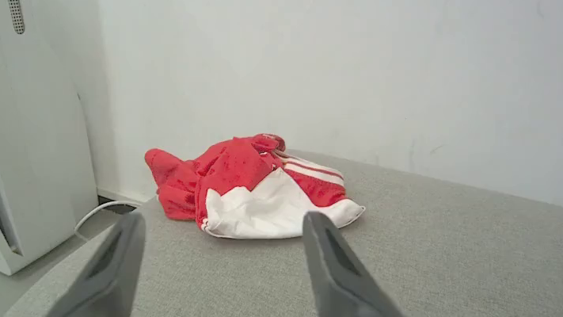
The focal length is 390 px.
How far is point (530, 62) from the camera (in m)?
0.574
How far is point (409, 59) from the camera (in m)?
0.654
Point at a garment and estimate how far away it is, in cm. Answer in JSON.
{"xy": [249, 188], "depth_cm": 41.8}
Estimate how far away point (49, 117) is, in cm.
91.1
